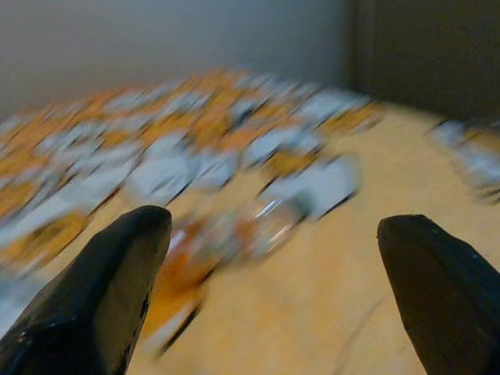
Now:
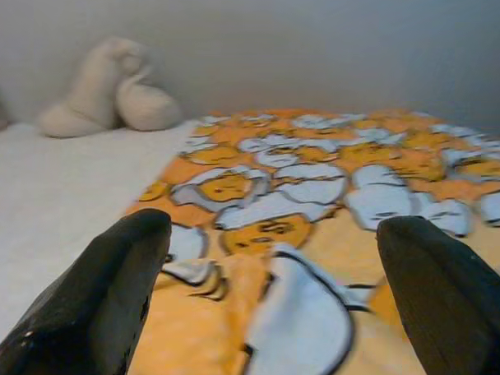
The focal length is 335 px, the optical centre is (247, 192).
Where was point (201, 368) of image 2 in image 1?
out of view
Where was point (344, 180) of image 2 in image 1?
[135, 160]
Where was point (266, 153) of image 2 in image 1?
[65, 149]
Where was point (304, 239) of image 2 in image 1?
[68, 241]
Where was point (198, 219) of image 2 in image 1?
out of view
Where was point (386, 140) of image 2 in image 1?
[194, 104]
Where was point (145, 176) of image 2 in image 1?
out of view
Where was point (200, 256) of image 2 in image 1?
out of view
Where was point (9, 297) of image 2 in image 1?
out of view
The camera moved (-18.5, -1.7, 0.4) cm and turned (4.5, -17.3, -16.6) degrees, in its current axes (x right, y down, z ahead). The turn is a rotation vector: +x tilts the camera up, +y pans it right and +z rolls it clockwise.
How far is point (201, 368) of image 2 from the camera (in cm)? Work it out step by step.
Match in image 1: out of view, so can't triangulate
Estimated depth ≈ 26.0 cm
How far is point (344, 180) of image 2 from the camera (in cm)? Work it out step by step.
Match in image 1: (135, 160)
Lens distortion: small
With the camera's turn undone = (135, 160) rotated by (-4.5, 17.3, 16.6) degrees = (248, 172)
Disparity in x = 248 − 344 = -96 px
Pixels from centre = 248 − 247 = 1 px
Depth = (focal length × move right − pixels from centre × move ahead) / disparity = (335 × (-18.5) − 1 × 0.4) / (-96) = (-6197.5 − 0.4) / (-96) = -6197.9 / (-96) = 64.6 cm
